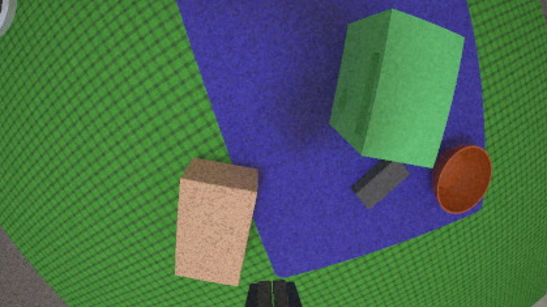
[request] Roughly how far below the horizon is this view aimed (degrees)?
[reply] 72
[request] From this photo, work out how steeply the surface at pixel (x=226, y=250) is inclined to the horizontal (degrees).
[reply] 0
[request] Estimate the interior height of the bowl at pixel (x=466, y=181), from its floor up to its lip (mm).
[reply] 41
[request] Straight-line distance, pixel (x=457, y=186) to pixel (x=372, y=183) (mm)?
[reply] 148
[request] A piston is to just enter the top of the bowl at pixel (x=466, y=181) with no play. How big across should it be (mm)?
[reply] 90
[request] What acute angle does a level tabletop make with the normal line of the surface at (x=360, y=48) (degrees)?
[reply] 0
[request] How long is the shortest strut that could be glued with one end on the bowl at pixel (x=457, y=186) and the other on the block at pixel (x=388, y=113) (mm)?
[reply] 73
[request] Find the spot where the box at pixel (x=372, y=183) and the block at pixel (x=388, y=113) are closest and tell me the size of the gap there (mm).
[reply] 24
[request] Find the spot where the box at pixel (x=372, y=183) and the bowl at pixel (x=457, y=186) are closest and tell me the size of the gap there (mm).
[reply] 33
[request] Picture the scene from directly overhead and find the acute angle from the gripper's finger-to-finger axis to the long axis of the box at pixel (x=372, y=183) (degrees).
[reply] 42
